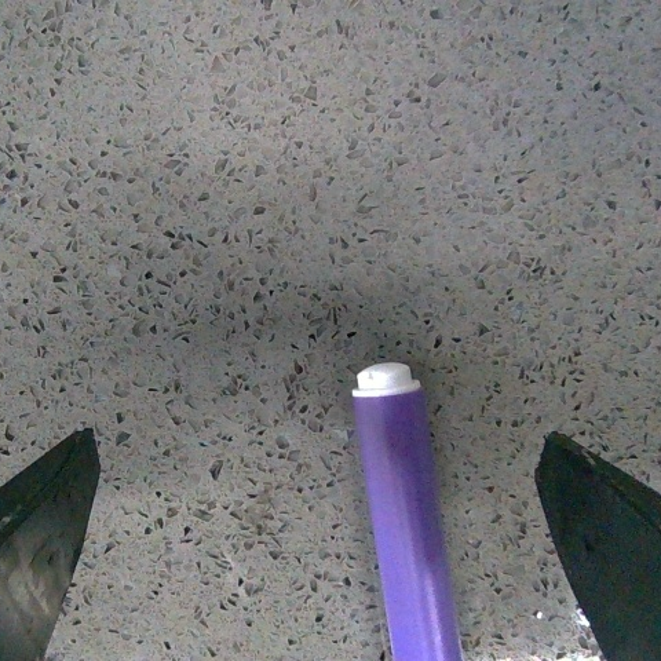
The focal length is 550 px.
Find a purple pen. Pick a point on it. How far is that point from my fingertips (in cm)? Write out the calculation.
Where the fingertips would meet: at (313, 454), depth ≈ 10.2 cm
Purple pen: at (389, 398), depth ≈ 11.6 cm
Forward = object depth - fingertip depth = 11.6 - 10.2 = 1.4 cm
Right of the fingertips ≈ 1.7 cm
Down from the fingertips ≈ -0.9 cm
Total distance = √(forward² + right² + down²) = √(1.4² + 1.7² + (-0.9)²) = 2.4 cm
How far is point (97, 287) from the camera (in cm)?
13.0
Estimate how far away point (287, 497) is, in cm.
12.7
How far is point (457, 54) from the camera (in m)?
0.13
